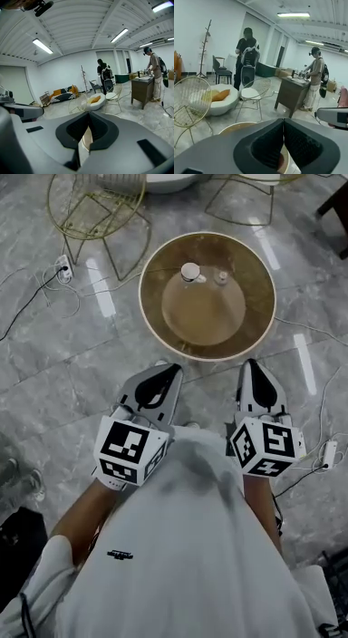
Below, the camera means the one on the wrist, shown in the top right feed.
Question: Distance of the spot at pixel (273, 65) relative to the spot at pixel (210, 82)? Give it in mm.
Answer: 3679 millimetres

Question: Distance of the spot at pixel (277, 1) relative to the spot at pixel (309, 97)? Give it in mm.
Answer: 3075 millimetres

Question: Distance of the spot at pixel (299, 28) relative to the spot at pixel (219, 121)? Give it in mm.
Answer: 4925 millimetres

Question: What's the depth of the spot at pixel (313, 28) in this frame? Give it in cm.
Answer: 289.6 centimetres

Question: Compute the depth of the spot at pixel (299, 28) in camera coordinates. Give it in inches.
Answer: 142.4 inches

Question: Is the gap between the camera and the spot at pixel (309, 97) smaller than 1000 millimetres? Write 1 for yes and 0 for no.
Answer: 0

